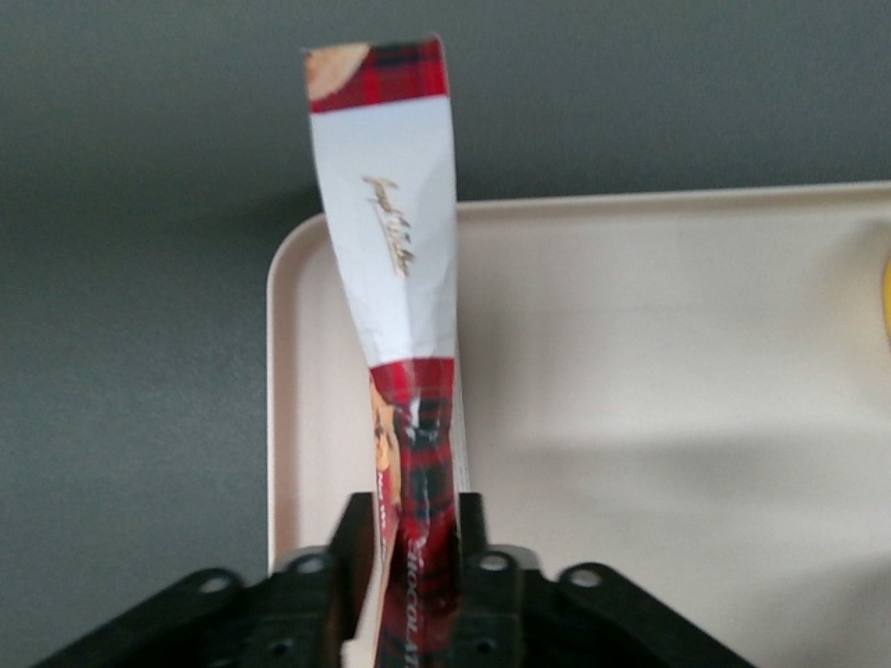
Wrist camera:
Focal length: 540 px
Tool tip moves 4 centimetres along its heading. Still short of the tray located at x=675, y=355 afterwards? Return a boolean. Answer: true
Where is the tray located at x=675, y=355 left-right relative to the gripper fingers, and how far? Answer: 112 millimetres to the right
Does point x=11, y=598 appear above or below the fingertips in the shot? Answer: below
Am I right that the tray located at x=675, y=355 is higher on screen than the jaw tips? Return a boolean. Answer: true
